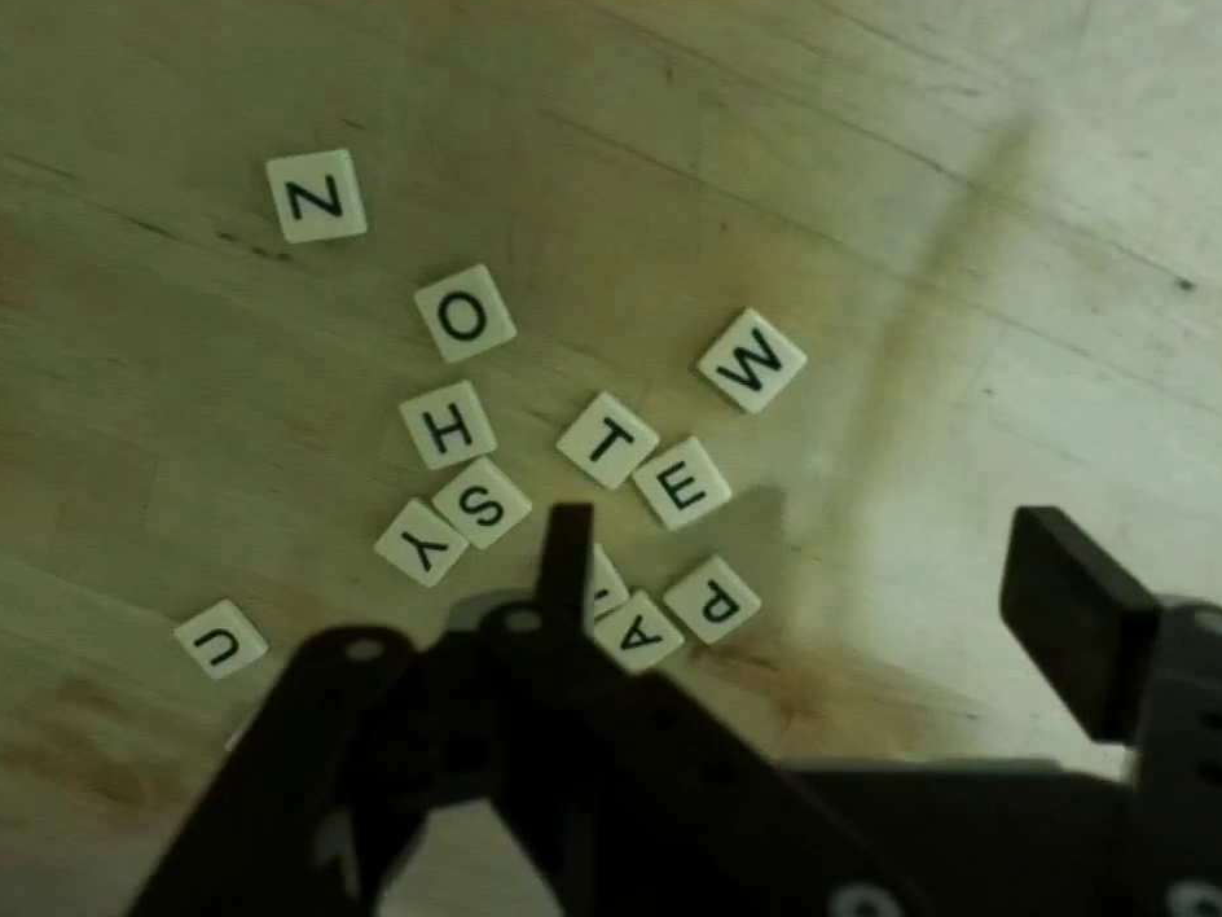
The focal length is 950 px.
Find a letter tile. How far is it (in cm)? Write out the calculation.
Pixel: (607, 439)
Opposite edges: (579, 416), (636, 467)
Apparent size = √((636 - 579)² + (467 - 416)²) = 76 px
Real size ≈ 1.9 cm
Distance from the camera = focal length · real size / apparent size = 950 · 1.9 / 76 = 23.8 cm
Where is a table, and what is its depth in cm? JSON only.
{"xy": [110, 373], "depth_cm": 23.7}
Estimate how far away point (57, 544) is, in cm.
25.6
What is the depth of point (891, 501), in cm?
23.6
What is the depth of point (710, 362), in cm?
22.4
